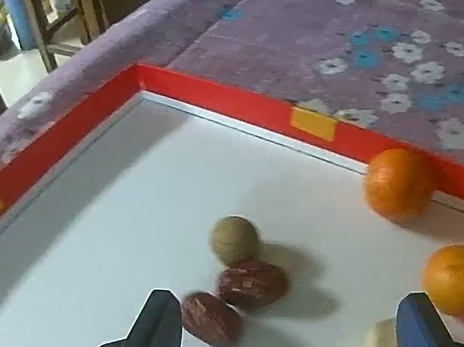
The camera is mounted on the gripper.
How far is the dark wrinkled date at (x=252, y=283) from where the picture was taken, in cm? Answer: About 18.9 cm.
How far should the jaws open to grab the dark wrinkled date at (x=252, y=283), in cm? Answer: Around 2.7 cm across.
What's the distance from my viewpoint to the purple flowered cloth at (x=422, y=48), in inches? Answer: Estimated at 13.6 in.
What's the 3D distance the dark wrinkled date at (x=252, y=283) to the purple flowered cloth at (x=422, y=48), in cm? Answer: Around 24.7 cm, point to point.
